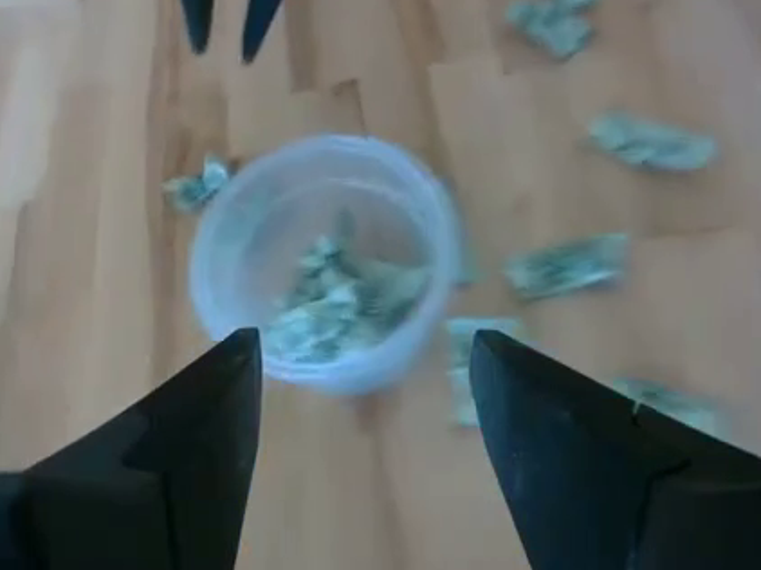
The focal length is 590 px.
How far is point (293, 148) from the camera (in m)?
0.254
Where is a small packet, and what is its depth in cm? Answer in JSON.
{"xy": [556, 271], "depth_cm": 28.5}
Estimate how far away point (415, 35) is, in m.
0.379
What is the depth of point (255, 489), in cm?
27.6
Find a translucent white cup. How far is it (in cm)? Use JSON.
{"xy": [332, 174], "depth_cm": 26.2}
